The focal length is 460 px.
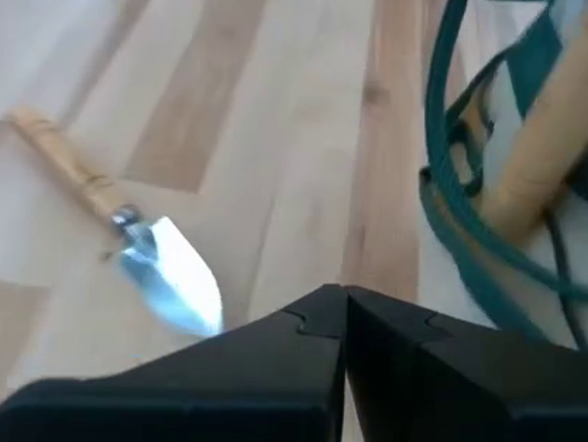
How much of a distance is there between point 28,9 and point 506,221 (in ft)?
1.20

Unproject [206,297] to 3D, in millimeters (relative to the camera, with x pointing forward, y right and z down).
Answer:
(222, -42, 37)

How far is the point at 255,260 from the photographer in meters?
0.24

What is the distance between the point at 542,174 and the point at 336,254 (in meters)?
0.13

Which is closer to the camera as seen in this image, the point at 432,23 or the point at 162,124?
the point at 162,124

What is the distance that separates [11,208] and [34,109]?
7.6 centimetres

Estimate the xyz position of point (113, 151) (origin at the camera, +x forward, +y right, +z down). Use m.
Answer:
(0.275, -0.107, -0.041)

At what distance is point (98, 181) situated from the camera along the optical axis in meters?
0.24

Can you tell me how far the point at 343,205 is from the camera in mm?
270

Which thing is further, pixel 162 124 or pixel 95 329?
pixel 162 124

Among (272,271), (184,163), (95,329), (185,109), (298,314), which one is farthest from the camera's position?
(185,109)

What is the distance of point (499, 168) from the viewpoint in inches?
5.82

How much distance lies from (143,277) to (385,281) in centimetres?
12.4

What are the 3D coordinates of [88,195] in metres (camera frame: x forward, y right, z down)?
(0.239, -0.106, -0.013)

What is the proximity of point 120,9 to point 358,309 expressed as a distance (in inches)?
14.04

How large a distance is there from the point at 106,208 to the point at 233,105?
11.6cm

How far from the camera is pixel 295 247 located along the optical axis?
0.25 metres

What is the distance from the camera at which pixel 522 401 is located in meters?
0.04

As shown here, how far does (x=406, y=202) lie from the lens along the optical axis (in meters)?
0.28

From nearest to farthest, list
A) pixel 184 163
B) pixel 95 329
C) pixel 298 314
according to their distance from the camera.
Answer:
pixel 298 314 < pixel 95 329 < pixel 184 163

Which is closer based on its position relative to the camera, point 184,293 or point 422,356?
point 422,356

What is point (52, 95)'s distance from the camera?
0.971 ft

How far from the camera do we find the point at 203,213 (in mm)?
257
